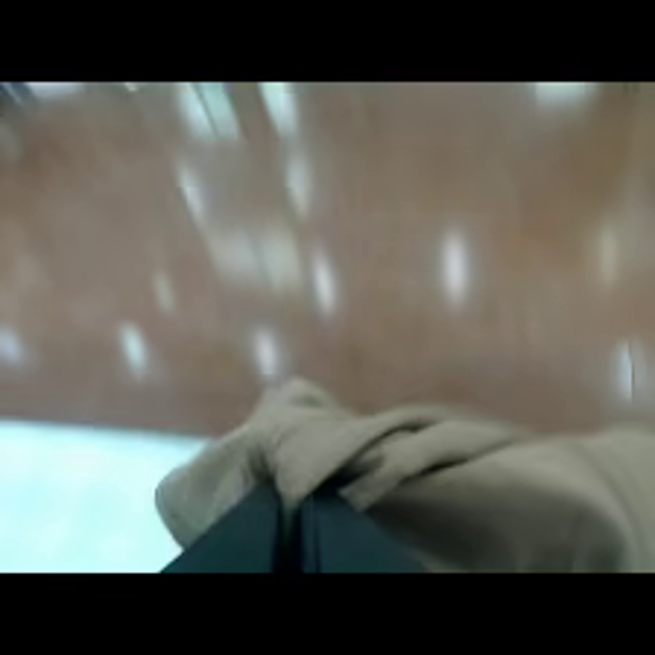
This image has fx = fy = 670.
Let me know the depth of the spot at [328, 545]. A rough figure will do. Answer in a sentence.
The distance between the lens and the spot at [328, 545] is 15 cm.
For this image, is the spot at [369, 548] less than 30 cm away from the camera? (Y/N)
Y.
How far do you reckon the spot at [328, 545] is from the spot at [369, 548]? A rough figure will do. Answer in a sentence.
The Euclidean distance from the spot at [328, 545] to the spot at [369, 548] measures 1 cm.
